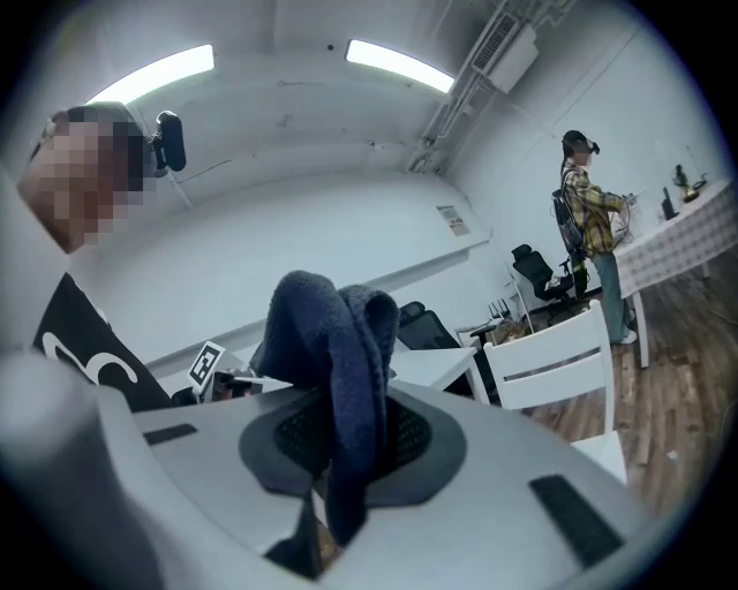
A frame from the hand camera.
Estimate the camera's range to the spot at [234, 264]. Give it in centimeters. 138.2 cm
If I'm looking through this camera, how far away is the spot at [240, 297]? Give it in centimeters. 131.8 cm
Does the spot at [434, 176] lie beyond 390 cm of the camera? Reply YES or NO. NO
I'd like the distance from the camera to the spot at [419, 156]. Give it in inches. 89.3 in
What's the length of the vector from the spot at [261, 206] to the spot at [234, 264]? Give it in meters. 0.724 m
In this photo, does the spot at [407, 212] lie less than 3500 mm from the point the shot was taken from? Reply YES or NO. YES
